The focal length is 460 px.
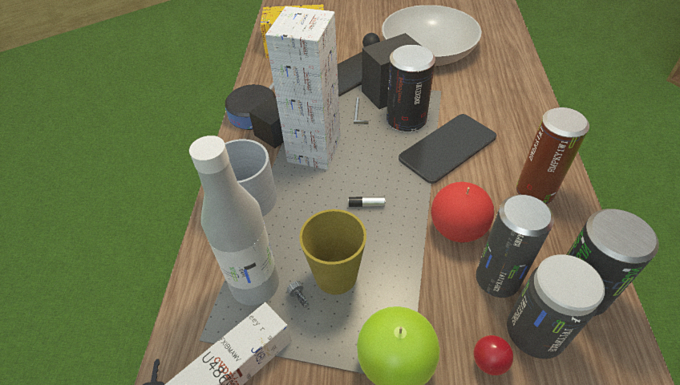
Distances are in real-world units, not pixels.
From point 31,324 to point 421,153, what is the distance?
1312mm

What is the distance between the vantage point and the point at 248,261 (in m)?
0.475

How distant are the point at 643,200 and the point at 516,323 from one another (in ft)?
4.575

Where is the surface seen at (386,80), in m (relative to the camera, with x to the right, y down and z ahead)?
(0.075, -0.181, 0.735)

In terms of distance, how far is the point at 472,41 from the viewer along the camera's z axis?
2.813 ft

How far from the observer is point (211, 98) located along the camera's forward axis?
6.680 feet

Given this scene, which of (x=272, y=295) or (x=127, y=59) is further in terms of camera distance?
(x=127, y=59)

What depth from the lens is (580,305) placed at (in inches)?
16.09

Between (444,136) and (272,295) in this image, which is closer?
(272,295)

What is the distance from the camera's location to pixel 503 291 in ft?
1.725

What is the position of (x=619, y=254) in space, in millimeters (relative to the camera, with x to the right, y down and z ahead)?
(267, 59, 435)

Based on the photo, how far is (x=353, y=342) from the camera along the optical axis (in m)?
0.510

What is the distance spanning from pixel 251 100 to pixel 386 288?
39.0cm

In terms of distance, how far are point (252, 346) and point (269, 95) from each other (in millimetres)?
433

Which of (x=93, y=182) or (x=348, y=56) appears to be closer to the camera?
(x=348, y=56)

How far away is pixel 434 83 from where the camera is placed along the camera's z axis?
0.820 meters

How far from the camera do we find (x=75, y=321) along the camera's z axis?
1.353 meters
